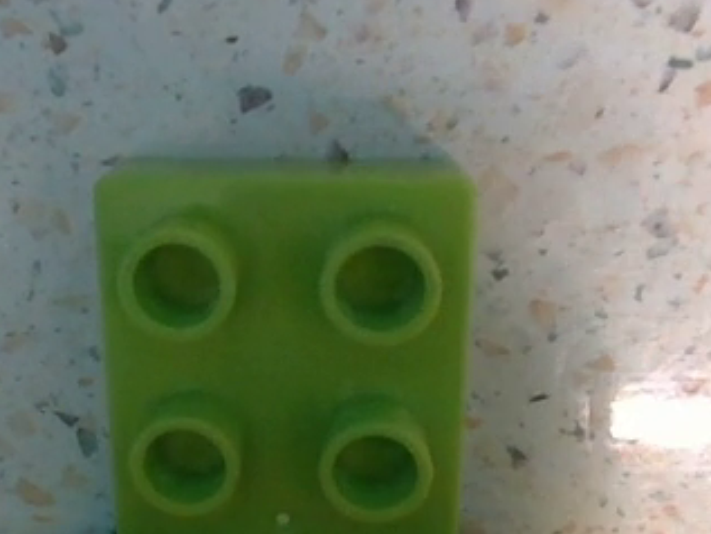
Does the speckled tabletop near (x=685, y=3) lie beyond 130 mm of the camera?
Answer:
Nope.
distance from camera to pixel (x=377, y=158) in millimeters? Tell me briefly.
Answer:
Depth: 80 mm.
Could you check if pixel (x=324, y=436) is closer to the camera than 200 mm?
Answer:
Yep.
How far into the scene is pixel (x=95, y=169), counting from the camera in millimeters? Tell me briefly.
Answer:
79 mm.
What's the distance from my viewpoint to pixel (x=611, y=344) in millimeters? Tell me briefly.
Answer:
Close to 86 mm.
